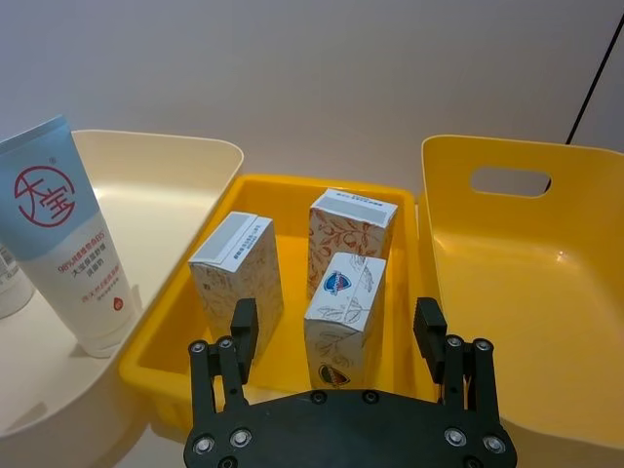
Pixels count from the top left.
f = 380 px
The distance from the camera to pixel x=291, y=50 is 41.2 centimeters.
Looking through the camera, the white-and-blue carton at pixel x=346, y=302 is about 21.6 centimeters away.
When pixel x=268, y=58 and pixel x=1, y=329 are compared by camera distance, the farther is pixel x=268, y=58.
